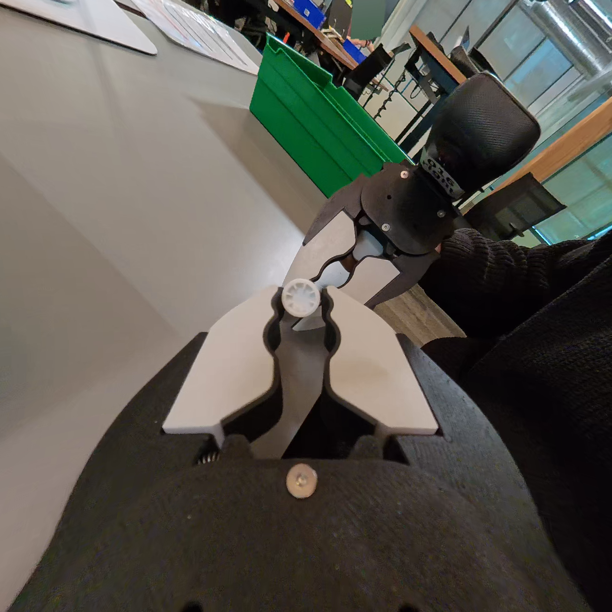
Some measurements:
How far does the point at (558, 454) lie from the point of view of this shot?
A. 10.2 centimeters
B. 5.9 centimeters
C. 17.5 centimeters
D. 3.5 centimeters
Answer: C.
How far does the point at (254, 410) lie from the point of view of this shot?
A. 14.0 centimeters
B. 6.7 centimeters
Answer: B.
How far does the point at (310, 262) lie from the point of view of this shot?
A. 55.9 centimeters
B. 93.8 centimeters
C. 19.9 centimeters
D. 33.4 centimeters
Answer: C.
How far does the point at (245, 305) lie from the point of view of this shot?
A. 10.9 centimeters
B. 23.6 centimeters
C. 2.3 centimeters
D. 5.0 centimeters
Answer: A.
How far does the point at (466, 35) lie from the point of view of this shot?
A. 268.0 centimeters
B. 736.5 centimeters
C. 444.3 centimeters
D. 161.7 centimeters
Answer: D.
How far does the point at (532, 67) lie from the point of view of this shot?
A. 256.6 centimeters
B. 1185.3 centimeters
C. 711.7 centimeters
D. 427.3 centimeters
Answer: D.
